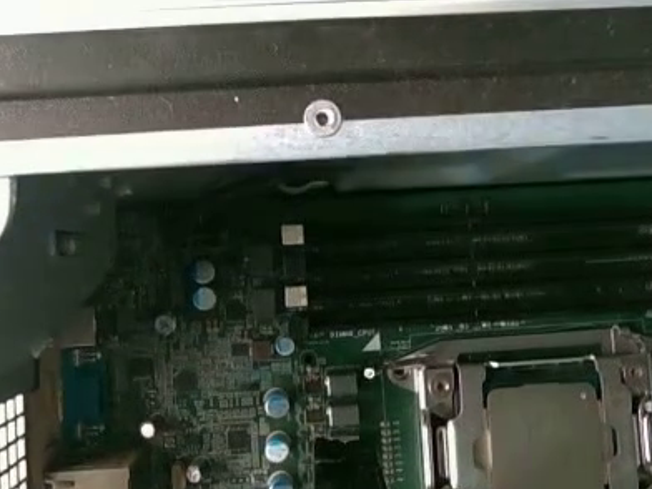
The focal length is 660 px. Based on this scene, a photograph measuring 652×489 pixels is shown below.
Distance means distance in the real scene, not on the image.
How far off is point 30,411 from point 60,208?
3.25 inches

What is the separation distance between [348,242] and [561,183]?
3.21 inches

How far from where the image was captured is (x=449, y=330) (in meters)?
0.238

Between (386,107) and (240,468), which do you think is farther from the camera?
(240,468)

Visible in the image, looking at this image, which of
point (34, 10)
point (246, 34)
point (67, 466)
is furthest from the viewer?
point (34, 10)

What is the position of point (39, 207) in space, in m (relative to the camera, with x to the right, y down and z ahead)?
(-0.058, -0.008, 0.131)

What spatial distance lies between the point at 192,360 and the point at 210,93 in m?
0.161

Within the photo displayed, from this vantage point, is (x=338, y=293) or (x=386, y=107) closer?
(x=386, y=107)

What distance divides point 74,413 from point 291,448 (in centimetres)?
7.5

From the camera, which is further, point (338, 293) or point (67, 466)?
point (338, 293)

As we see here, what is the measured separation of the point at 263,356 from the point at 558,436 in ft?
0.344

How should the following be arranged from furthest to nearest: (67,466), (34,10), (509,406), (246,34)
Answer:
1. (34,10)
2. (509,406)
3. (67,466)
4. (246,34)

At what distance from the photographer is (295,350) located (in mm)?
234

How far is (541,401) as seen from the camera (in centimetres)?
23.1

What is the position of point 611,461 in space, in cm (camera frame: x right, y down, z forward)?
(9.9, 7.5, 23.3)

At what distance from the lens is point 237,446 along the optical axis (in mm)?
231

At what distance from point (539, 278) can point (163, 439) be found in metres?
0.145

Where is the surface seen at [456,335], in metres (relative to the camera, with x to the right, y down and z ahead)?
(0.046, 0.032, 0.238)

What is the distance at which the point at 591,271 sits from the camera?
23.9 centimetres

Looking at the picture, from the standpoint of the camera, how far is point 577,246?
24.0 cm

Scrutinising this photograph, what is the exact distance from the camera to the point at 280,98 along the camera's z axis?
87 mm

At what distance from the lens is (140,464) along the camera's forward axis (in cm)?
21.7

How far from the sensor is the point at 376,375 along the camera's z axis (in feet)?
0.774
